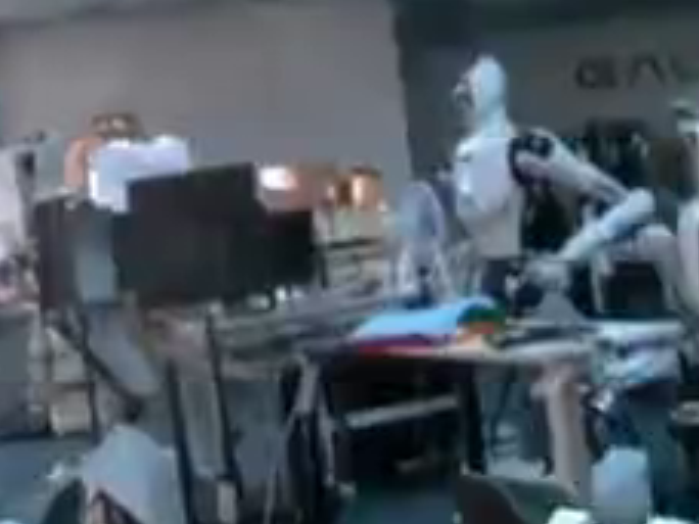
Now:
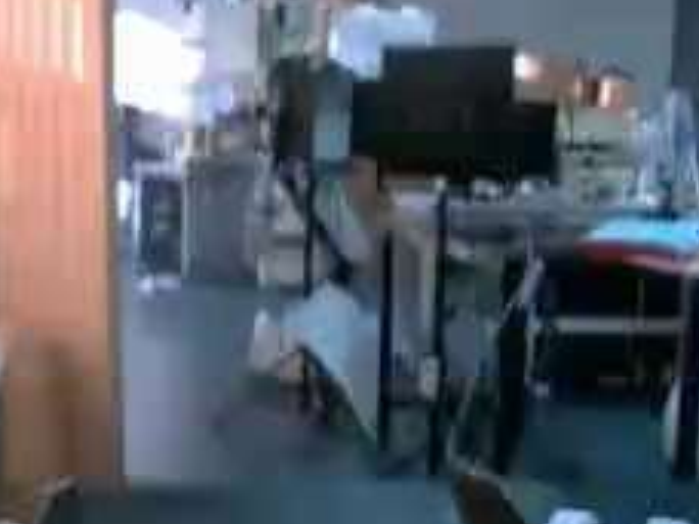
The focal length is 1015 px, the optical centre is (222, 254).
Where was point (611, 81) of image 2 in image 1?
[361, 180]
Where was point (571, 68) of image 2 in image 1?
[324, 173]
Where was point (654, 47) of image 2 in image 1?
[392, 144]
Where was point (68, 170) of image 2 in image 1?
out of view
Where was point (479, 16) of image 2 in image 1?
[233, 138]
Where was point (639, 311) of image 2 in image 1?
[418, 394]
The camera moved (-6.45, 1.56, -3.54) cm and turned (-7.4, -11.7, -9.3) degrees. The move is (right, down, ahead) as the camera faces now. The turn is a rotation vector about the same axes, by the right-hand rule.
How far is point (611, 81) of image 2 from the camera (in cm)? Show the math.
Same point in image 1: (361, 180)
Lens distortion: small
With the camera's turn undone = (361, 180) rotated by (7.4, 11.7, 9.3) degrees = (607, 82)
Disparity in x = 607 - 611 = -4 px, too small to triangulate
Depth ~ 734.1 cm
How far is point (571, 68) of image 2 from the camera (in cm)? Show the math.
Same point in image 1: (324, 173)
Lens distortion: small
With the camera's turn undone = (324, 173) rotated by (7.4, 11.7, 9.3) degrees = (568, 69)
Disparity in x = 568 - 571 = -3 px, too small to triangulate
Depth ~ 731.3 cm
